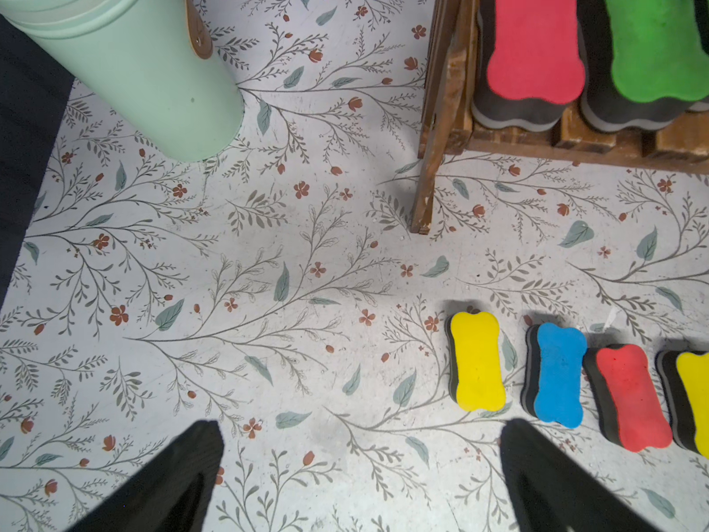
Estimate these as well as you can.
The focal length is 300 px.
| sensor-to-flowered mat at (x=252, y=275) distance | 11.2 inches |
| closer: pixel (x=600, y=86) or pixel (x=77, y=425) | pixel (x=600, y=86) |
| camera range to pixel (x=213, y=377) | 10.6 inches |
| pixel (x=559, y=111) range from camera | 4.8 inches |
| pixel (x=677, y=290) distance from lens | 10.1 inches |
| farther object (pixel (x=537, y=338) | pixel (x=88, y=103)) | pixel (x=88, y=103) |
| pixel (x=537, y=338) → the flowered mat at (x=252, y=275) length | 9.9 inches |
